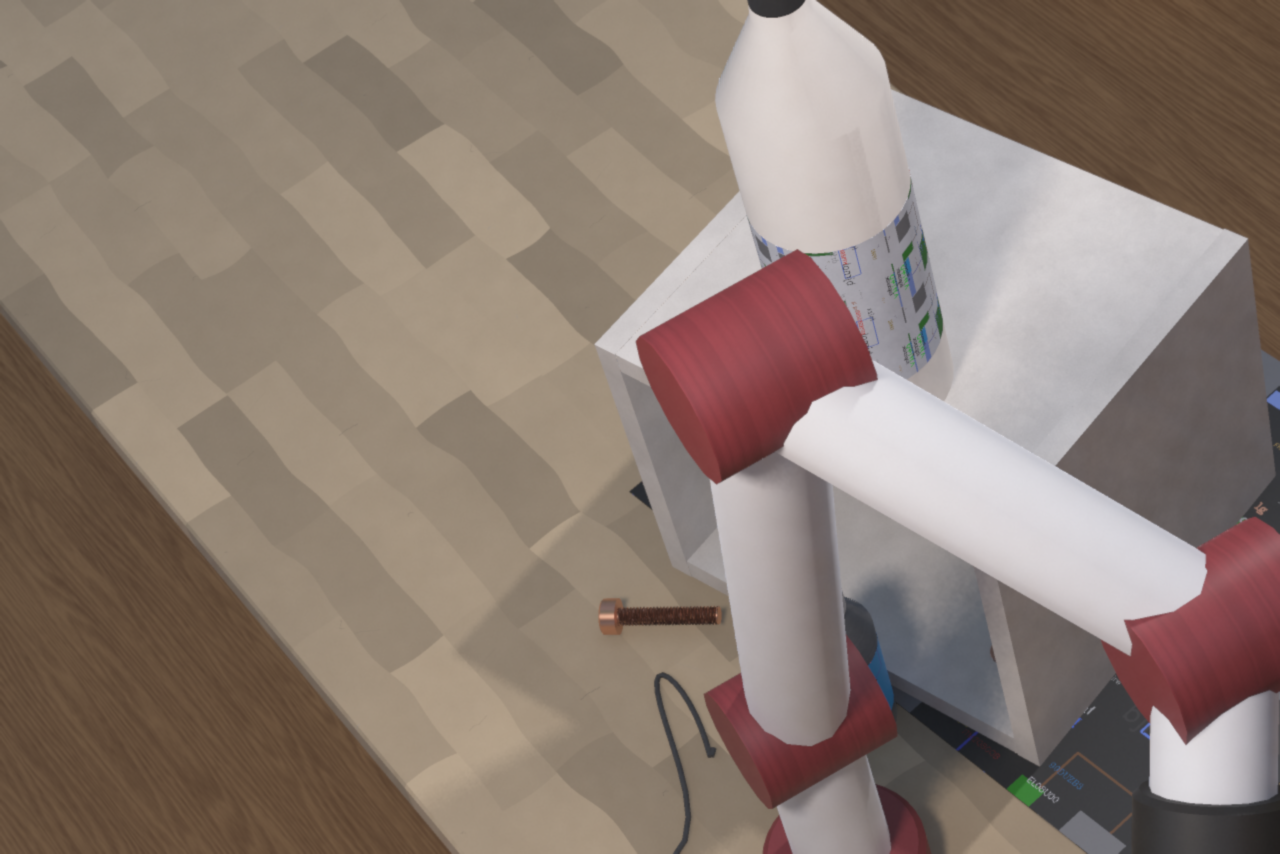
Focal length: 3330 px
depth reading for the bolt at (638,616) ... 2.04 m
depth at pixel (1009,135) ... 3.13 m
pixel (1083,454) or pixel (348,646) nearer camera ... pixel (1083,454)
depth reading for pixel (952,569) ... 2.01 m
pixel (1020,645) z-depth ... 1.84 m
